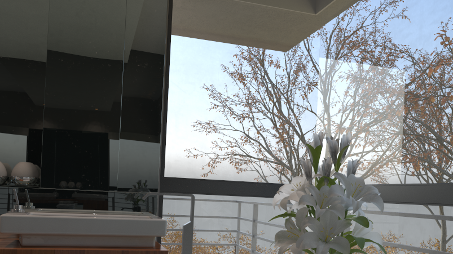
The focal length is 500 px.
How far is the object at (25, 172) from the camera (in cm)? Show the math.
Edges: (11, 174), (40, 174)
True size ≈ 16.0 cm
Size in pixels = 40 − 11 = 29 px
Distance from the camera = focal length × true size ÷ size in pixels = 500 × 16.0 ÷ 29 = 275.9 cm
